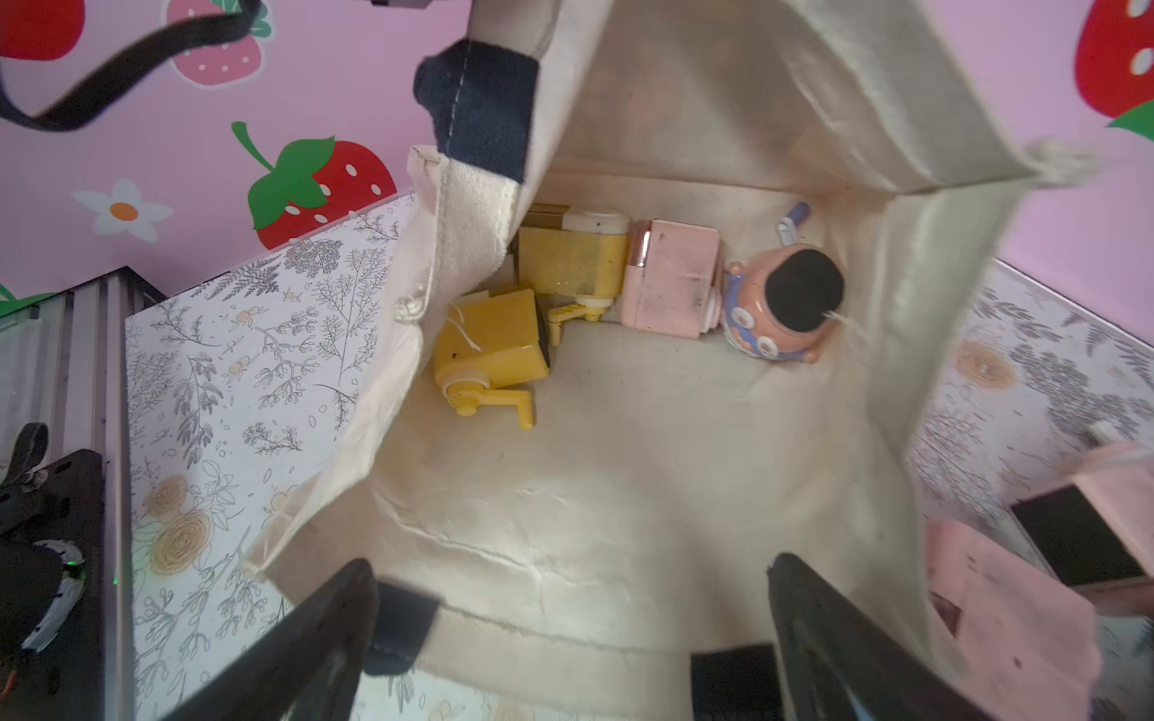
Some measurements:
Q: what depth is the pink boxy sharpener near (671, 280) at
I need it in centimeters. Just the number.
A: 28.6
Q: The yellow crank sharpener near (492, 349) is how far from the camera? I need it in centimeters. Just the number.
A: 28.6
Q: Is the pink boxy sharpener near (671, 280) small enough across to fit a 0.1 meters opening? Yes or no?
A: Yes
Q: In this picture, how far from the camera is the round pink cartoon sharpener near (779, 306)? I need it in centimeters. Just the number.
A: 24.9
